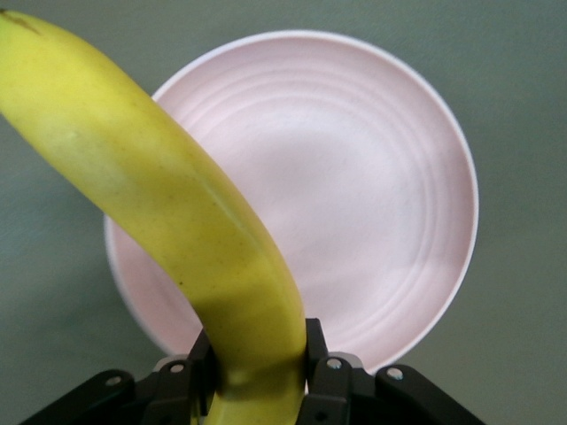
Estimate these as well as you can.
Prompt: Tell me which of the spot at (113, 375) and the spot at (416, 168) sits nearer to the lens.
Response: spot at (113, 375)

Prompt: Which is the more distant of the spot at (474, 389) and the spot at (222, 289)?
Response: spot at (474, 389)

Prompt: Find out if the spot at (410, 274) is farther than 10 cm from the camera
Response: Yes

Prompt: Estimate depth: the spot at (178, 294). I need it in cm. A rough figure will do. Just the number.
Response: 19

